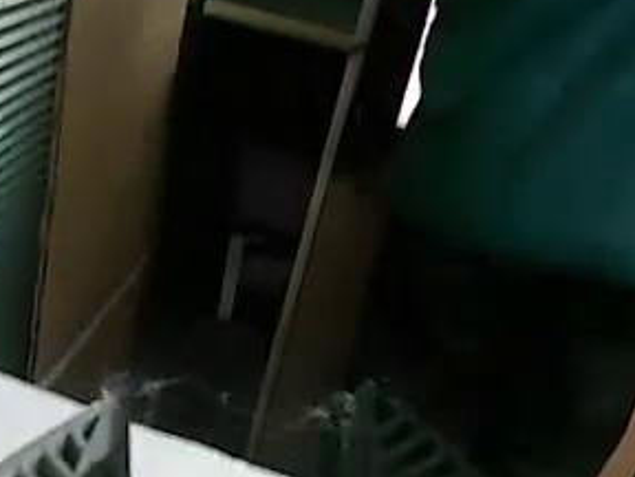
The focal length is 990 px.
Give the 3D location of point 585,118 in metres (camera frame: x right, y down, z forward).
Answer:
(0.254, -0.116, 1.002)

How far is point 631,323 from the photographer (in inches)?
43.56

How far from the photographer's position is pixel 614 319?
110.6 centimetres

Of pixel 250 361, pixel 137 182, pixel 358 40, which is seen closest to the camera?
pixel 358 40

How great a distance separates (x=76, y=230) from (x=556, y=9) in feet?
2.452

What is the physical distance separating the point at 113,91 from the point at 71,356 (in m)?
0.434

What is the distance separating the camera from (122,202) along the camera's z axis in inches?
62.26

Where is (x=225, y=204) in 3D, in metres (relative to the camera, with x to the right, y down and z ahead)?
(-0.189, -0.071, 2.061)

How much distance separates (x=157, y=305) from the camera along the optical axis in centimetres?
198.9

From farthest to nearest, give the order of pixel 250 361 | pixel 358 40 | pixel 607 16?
pixel 250 361, pixel 358 40, pixel 607 16

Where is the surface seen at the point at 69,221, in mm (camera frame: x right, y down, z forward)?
(-349, -23, 1377)

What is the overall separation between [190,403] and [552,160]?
105.6cm

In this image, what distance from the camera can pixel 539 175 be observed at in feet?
3.398

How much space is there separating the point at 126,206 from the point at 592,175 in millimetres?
828

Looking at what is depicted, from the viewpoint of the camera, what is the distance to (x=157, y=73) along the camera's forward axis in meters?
1.578

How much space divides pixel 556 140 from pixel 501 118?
5.7cm

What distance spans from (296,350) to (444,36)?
1.873 feet

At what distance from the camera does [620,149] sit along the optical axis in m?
1.003

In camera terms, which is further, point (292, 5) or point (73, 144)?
point (292, 5)

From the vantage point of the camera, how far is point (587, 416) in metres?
1.162

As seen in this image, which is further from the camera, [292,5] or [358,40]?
[292,5]

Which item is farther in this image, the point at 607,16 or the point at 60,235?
the point at 60,235

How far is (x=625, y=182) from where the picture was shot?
1.014m
